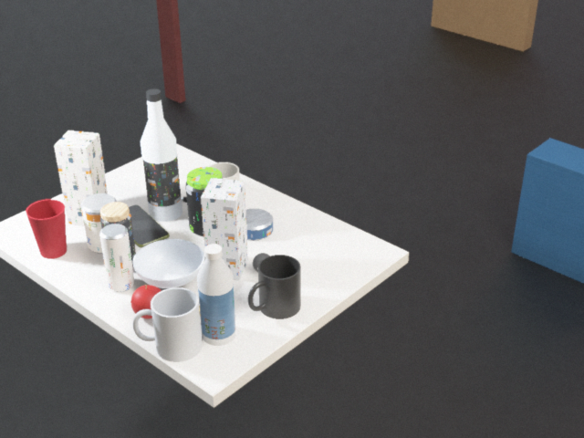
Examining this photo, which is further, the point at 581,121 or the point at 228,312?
the point at 581,121

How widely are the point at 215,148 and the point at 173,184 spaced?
1840 mm

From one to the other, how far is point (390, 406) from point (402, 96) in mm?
2094

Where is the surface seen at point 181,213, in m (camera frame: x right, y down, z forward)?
(-0.253, -0.014, 1.927)

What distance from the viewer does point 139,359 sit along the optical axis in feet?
8.402

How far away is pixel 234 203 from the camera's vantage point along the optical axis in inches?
63.72

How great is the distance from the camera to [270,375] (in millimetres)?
2497

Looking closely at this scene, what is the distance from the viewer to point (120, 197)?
6.549 ft

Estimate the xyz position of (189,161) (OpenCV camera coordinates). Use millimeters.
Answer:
(-260, -147, 2143)

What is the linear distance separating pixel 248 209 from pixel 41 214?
0.444m

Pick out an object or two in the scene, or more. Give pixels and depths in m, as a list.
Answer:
- can (258, 224): 1.832 m
- mug (173, 330): 1.478 m

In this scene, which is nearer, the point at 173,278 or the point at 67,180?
the point at 173,278

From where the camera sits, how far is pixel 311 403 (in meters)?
2.400

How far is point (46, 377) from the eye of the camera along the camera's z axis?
2.497 m

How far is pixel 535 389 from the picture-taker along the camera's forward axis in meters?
2.442

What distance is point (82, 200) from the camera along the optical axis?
185.4 centimetres

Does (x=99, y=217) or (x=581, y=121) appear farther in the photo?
(x=581, y=121)

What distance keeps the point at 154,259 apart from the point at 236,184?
0.251 metres
